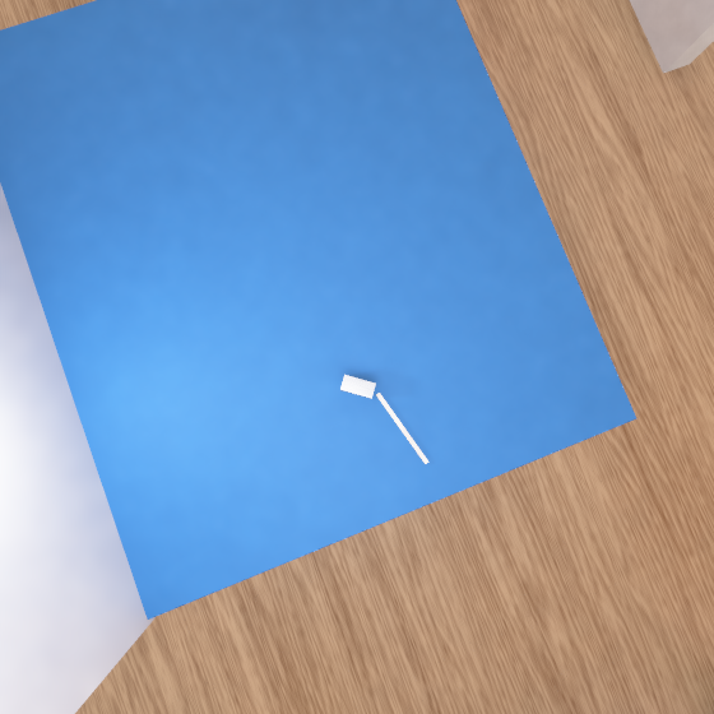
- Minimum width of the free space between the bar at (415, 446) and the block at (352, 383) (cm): 1.0 cm
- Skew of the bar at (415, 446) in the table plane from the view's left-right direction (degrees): 55 degrees
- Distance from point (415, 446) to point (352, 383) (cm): 20.2 cm
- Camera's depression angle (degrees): 84 degrees
